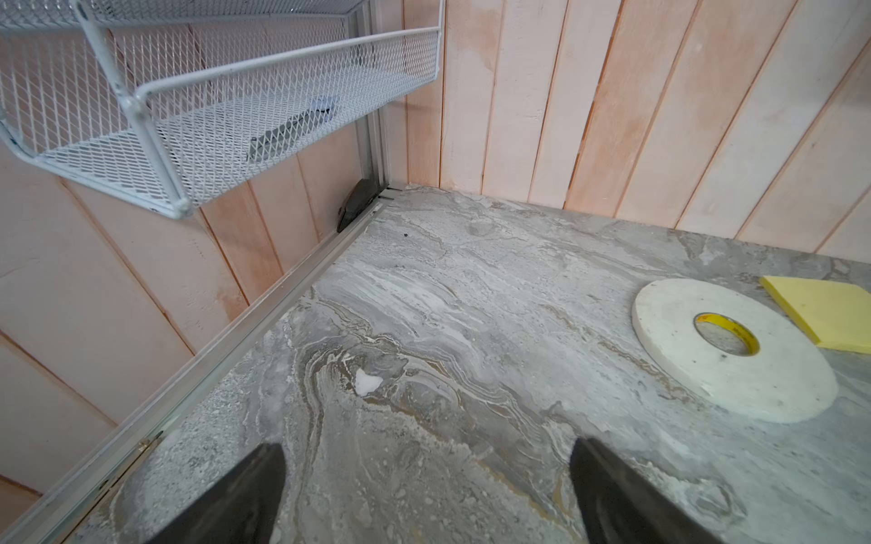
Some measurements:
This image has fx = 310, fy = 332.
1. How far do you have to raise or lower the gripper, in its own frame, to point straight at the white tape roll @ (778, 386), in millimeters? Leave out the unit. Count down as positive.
68
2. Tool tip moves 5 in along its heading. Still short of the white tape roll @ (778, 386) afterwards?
No.
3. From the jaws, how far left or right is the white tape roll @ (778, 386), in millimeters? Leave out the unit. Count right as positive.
241
